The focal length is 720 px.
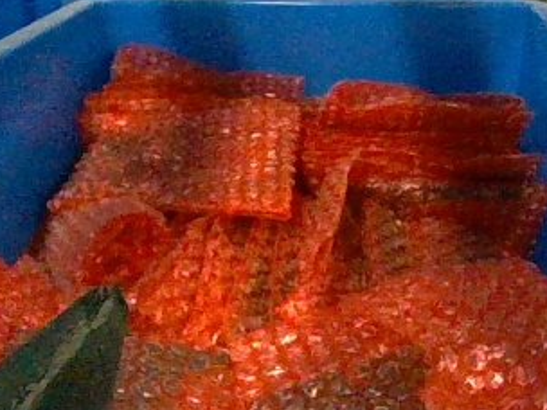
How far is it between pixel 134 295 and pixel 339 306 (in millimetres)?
89

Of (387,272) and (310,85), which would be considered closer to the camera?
(387,272)

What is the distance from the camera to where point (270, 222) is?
1.288ft

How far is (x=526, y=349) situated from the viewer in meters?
0.257

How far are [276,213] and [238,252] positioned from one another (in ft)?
0.106

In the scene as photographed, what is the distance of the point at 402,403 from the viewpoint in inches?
9.99

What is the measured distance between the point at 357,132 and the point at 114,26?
21.0cm

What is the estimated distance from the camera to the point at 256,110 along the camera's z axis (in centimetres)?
46.9

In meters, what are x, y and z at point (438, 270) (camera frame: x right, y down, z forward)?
(0.072, 0.029, 0.316)

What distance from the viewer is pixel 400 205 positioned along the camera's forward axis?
0.433m

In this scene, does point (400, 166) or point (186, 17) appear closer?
point (400, 166)

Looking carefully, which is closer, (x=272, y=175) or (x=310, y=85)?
(x=272, y=175)

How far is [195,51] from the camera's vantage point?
54.4 centimetres

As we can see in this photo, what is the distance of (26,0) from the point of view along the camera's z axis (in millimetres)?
696

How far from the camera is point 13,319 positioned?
0.286 metres

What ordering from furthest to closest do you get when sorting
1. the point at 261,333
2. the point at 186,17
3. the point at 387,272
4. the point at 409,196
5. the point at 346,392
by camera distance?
the point at 186,17, the point at 409,196, the point at 387,272, the point at 261,333, the point at 346,392

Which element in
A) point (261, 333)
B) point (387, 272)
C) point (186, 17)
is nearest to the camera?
point (261, 333)

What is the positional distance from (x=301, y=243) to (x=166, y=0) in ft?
0.831

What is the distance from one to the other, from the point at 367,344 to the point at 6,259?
0.222 metres

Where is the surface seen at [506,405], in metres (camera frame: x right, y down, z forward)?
(0.079, 0.068, 0.244)

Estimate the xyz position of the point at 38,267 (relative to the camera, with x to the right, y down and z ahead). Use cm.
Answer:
(-10.2, 2.6, 33.0)

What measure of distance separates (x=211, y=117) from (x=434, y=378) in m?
0.258

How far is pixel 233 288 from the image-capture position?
0.345 m
